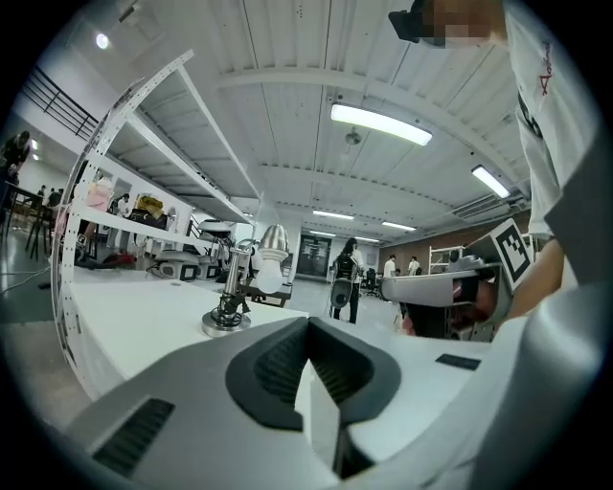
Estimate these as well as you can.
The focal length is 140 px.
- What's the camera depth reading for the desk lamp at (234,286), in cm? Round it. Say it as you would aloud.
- thirty-eight centimetres
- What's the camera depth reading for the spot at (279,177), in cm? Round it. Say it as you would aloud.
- three hundred seventeen centimetres
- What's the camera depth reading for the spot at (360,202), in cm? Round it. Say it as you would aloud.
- three hundred seventy-one centimetres
